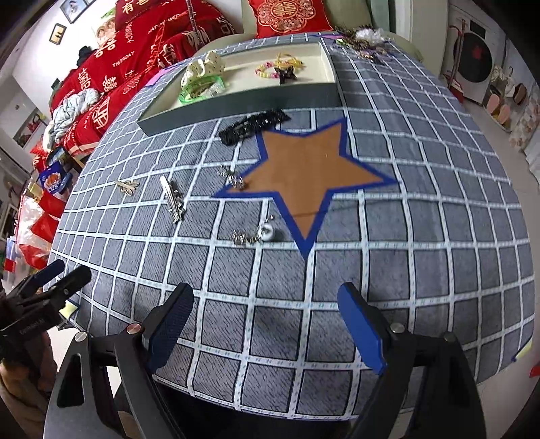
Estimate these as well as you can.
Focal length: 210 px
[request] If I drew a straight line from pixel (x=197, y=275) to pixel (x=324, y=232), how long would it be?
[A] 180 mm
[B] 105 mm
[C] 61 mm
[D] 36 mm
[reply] B
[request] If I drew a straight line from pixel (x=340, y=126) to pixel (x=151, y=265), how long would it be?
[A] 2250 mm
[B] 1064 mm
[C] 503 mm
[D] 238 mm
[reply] D
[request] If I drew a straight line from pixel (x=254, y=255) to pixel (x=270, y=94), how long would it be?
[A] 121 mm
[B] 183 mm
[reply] B
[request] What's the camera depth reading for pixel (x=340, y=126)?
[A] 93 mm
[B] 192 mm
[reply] B
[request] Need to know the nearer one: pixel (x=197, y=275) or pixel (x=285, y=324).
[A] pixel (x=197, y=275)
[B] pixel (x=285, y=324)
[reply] B
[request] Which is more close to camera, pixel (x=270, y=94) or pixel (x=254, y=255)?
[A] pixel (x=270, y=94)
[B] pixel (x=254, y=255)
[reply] B
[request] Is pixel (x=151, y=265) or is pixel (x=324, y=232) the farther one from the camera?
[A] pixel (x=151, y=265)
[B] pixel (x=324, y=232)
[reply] A
